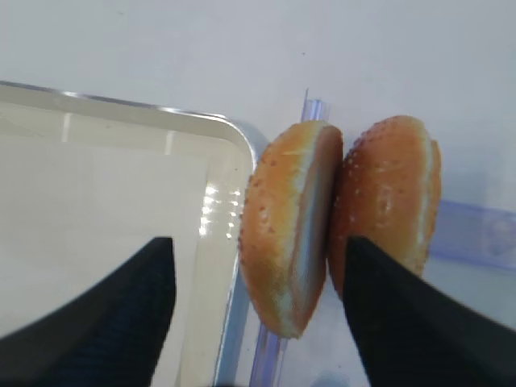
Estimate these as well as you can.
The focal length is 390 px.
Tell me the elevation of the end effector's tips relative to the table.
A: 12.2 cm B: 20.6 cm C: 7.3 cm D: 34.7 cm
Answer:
A: 12.2 cm
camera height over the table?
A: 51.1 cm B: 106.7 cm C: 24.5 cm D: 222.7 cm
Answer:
C: 24.5 cm
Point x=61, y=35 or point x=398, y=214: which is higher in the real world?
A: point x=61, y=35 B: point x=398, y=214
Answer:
B: point x=398, y=214
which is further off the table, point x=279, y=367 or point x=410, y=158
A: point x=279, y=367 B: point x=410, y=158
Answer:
B: point x=410, y=158
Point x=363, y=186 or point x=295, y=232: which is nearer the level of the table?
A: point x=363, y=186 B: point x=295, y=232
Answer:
A: point x=363, y=186
